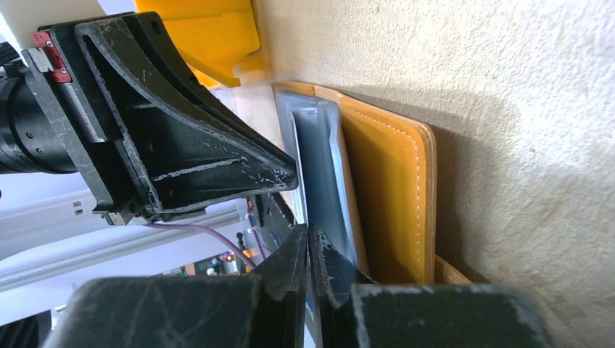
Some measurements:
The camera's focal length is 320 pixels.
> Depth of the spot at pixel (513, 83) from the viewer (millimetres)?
66mm.
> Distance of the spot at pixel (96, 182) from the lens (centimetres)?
15.7cm.
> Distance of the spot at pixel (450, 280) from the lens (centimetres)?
9.5cm.
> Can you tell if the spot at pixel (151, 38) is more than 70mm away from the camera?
Yep.
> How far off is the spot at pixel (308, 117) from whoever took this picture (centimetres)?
15.7cm.
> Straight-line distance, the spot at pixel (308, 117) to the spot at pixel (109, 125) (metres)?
0.095m.
